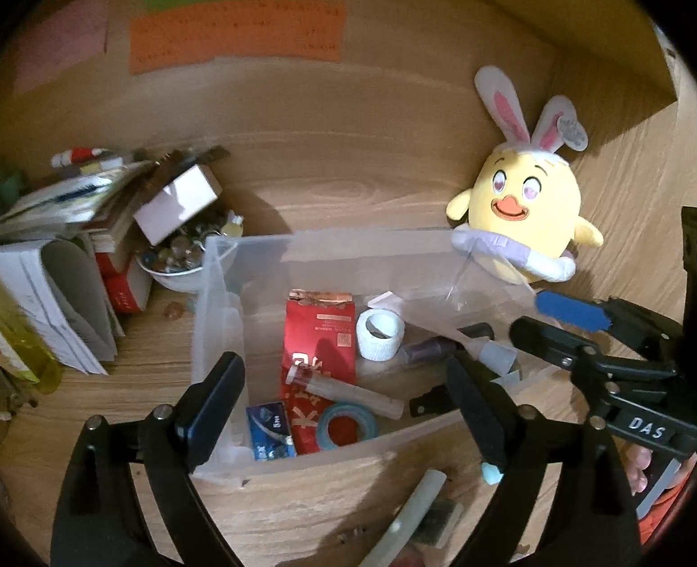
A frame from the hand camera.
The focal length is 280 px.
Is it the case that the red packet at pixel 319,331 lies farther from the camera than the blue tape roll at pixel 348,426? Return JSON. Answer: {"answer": true}
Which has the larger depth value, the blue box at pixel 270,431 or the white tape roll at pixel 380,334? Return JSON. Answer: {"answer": "white tape roll"}
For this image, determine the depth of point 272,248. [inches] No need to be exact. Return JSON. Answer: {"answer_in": 8}
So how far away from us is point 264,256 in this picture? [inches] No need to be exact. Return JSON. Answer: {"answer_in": 8}
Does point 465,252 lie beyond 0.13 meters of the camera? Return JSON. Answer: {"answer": true}
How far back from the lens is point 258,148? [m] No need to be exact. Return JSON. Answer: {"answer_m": 0.24}
